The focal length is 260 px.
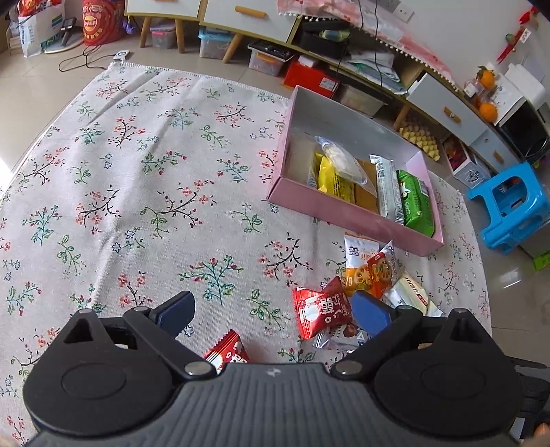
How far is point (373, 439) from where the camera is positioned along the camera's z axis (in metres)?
0.035

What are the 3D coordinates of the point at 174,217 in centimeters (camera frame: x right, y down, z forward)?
(-9.4, -1.6, 23.3)

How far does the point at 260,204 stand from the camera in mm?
268

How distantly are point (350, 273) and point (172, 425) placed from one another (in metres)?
0.247

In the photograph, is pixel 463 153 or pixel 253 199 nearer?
pixel 253 199

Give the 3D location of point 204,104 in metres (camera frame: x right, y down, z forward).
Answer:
(-0.094, -0.176, 0.310)

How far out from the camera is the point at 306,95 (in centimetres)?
33.4

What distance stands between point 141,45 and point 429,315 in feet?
4.516

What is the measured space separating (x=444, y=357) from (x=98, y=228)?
0.261 m

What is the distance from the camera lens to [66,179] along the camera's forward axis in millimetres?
206

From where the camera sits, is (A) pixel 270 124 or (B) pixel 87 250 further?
(A) pixel 270 124

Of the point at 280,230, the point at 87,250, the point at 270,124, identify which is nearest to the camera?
the point at 87,250

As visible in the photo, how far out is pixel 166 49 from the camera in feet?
2.851

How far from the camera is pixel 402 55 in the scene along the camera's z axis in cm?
79.4

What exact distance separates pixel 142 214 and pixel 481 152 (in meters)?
1.485

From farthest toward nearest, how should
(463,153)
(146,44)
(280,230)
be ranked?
(463,153)
(146,44)
(280,230)

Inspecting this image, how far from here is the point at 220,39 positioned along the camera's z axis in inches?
32.30

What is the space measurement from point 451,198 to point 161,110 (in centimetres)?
54.1

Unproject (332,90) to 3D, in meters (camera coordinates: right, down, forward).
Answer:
(0.251, -0.607, 0.945)

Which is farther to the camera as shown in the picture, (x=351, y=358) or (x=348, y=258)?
(x=348, y=258)

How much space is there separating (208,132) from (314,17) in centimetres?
79.5

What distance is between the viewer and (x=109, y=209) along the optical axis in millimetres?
212

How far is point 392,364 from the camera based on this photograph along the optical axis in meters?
0.058
